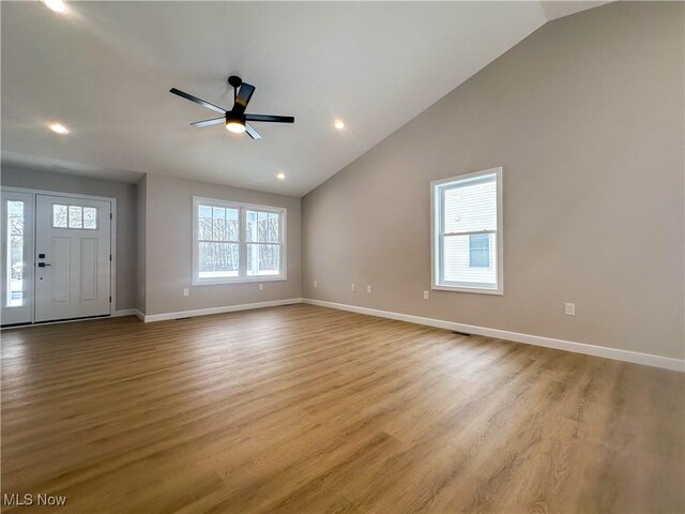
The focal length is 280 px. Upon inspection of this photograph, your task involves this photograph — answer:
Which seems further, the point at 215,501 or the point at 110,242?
the point at 110,242

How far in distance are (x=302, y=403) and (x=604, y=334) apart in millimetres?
3290

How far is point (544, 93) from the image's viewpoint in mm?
3451

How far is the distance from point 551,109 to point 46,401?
572 cm

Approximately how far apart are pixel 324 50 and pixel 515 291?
3.71 metres

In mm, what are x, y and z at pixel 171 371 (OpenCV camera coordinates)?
(-1668, 1113, 2783)

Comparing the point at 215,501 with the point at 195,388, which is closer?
the point at 215,501

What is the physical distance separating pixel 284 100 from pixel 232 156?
5.28 feet

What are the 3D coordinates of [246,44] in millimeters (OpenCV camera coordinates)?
(-997, -2211, 2965)

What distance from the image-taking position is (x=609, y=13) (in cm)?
304

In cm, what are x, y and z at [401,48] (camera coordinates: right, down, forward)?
(70, -246, 337)

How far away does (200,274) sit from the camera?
18.2ft

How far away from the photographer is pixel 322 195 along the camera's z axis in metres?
6.45

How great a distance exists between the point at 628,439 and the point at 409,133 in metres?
4.45

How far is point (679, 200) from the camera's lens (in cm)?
271

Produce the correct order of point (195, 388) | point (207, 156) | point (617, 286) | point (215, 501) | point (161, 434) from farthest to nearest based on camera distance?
point (207, 156), point (617, 286), point (195, 388), point (161, 434), point (215, 501)

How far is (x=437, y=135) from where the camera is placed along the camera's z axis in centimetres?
441

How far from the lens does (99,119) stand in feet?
12.1

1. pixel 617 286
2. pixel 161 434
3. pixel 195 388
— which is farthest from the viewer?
pixel 617 286

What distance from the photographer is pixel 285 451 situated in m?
1.62

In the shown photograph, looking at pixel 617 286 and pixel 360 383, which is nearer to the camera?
pixel 360 383

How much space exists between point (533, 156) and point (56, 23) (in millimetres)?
5105

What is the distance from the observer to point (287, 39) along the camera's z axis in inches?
118
